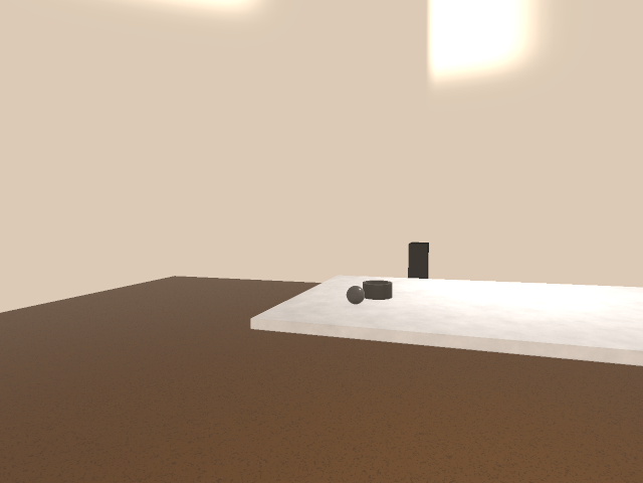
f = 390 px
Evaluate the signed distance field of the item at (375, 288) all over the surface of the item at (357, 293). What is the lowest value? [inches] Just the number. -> 2
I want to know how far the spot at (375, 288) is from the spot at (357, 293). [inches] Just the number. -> 4
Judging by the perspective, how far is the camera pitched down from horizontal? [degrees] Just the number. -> 3
